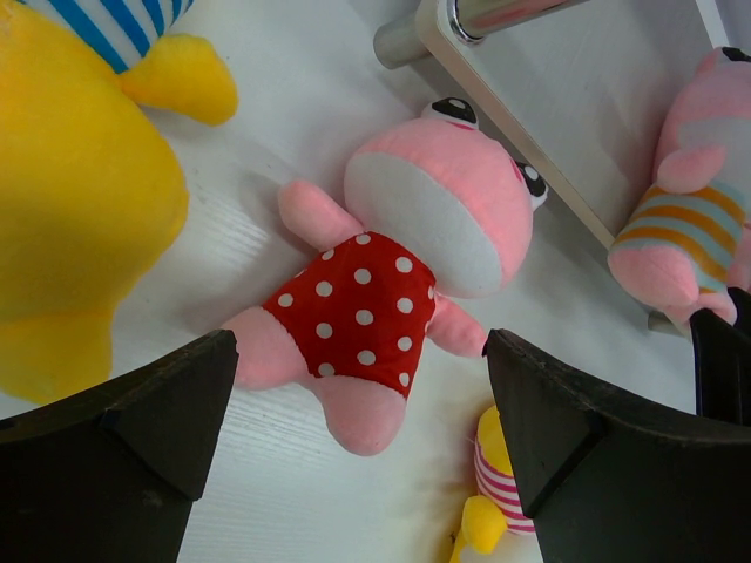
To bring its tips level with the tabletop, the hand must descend 118 mm.
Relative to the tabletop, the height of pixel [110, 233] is 66 mm.
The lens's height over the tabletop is 238 mm.
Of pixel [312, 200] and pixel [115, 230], pixel [312, 200] is lower.
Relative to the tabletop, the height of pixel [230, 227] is 0 mm.
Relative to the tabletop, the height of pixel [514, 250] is 94 mm.
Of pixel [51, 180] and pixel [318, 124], pixel [51, 180] is higher.
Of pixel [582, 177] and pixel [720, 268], pixel [720, 268] is higher.
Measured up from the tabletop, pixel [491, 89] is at 64 mm.
